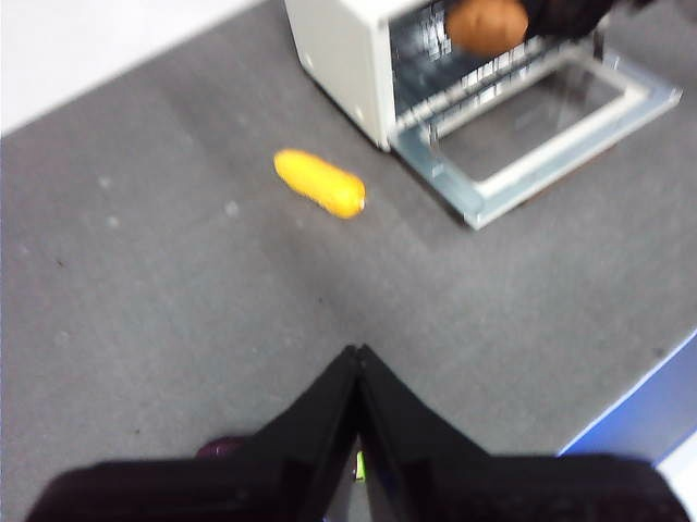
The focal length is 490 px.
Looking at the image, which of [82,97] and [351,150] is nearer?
[351,150]

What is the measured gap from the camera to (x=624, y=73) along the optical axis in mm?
607

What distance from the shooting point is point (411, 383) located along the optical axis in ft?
1.542

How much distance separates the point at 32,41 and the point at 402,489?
0.797 m

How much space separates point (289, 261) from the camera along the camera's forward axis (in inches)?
21.76

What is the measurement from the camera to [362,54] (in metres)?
0.484

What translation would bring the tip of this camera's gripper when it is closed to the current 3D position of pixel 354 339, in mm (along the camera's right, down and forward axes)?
(-3, 50, 376)

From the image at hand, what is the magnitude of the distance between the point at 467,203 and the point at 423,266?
0.080m

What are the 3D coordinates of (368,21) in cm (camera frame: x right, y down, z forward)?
(1.1, -21.3, 43.8)

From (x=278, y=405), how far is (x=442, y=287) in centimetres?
20.2

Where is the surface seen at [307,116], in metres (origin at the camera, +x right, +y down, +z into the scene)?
(-0.065, -0.191, 0.652)

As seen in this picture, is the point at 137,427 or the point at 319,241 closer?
the point at 137,427

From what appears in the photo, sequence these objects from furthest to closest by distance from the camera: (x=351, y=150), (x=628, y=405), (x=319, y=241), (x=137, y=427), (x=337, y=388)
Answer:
(x=351, y=150)
(x=319, y=241)
(x=137, y=427)
(x=628, y=405)
(x=337, y=388)

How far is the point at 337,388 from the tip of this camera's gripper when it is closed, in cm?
2.2

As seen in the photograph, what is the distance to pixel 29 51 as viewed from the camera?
66.0cm

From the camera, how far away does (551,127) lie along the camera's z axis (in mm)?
585

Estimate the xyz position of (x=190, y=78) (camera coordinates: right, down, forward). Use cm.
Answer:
(-24.1, -26.6, 72.0)

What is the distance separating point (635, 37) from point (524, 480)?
0.749m

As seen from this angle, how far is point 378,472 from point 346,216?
47.8 centimetres

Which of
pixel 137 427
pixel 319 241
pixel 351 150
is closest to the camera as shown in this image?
pixel 137 427

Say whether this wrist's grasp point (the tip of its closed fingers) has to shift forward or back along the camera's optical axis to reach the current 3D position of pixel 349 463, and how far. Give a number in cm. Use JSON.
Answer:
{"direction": "back", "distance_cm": 2.1}

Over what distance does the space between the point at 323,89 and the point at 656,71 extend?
416 millimetres

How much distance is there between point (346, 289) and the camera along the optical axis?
526 mm

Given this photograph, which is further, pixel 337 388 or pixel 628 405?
pixel 628 405

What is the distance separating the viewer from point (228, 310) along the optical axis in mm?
535

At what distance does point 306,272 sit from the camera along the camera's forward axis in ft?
1.781

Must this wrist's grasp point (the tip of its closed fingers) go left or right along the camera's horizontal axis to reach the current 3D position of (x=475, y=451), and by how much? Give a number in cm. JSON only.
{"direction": "right", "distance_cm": 1.8}
